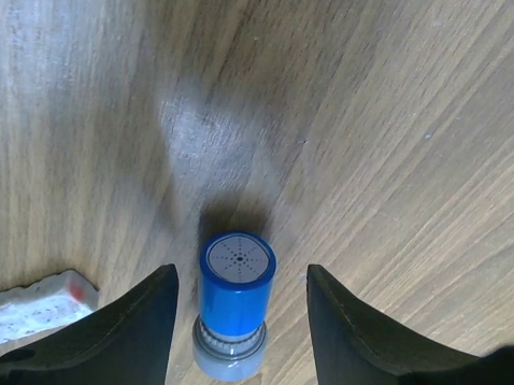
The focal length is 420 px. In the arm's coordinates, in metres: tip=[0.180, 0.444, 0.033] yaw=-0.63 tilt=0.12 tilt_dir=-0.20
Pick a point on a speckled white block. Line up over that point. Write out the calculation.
Speckled white block: pixel (16, 313)
Spot straight below the gripper: (240, 272)
Gap right in the picture ≈ -0.091 m
Gap up in the picture ≈ -0.027 m
Picture right, in the arm's axes = (cos(yaw), sin(yaw)) = (cos(-0.63), sin(-0.63)) = (0.808, -0.589)
Picture up, in the arm's axes = (-sin(yaw), cos(yaw)) = (0.589, 0.808)
Move = gap right · picture right + gap up · picture up = -0.091 · (0.808, -0.589) + (-0.027) · (0.589, 0.808) = (-0.089, 0.032) m
Target = tip + move = (0.180, 0.444) + (-0.089, 0.032) = (0.091, 0.476) m
Length of the move = √((-0.089)² + 0.032²) = 0.095 m
Lined up before the move (within 0.02 m)? 0.095 ≥ 0.02, so no
